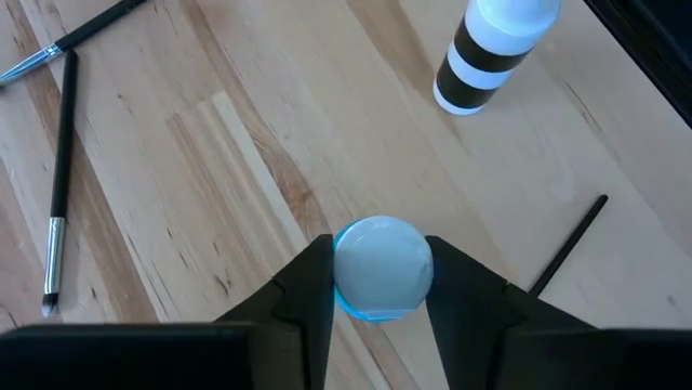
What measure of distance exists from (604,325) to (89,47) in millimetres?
339

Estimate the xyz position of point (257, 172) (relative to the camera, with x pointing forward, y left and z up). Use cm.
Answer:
(19.9, 5.2, 1.4)

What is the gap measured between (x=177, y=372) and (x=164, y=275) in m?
0.174

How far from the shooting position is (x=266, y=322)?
59mm

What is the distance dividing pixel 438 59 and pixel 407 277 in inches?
6.66

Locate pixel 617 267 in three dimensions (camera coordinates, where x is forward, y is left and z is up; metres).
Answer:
(0.187, -0.145, -0.037)

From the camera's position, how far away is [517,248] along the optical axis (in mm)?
189

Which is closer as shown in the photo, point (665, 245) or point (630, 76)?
point (665, 245)

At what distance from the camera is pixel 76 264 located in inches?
7.41

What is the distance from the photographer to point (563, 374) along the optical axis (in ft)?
0.152

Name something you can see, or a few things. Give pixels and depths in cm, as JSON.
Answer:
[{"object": "white cap", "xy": [381, 269], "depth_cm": 8.8}, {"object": "black-and-white bottle", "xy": [492, 54], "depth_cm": 14.9}]

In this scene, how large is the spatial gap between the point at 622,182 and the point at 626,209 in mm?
16

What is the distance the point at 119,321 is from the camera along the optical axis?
0.598 ft

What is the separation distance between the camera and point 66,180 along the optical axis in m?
0.197

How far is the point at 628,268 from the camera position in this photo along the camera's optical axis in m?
0.186

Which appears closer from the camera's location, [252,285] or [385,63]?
[252,285]

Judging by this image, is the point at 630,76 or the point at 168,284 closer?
the point at 168,284

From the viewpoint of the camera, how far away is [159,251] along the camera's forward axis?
0.623ft
